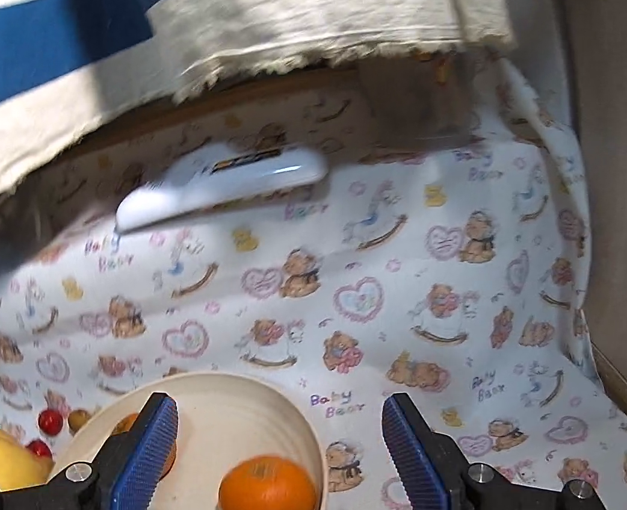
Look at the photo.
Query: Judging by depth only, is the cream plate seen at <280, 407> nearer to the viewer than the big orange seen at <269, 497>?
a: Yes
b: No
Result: b
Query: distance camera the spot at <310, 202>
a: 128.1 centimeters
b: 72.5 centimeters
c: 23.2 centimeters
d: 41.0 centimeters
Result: c
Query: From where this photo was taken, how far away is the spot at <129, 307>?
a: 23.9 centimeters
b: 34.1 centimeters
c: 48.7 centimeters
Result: a
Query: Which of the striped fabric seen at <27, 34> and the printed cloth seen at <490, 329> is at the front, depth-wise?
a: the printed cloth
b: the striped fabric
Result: b
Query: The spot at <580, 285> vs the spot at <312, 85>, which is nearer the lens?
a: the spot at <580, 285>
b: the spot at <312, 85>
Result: a
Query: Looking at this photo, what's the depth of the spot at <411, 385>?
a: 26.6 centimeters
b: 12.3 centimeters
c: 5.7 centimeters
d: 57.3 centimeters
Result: a
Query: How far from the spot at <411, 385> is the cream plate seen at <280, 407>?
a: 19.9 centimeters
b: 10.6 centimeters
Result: b
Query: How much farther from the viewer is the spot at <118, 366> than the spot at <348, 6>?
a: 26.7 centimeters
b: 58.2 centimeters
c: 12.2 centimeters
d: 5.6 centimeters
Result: c
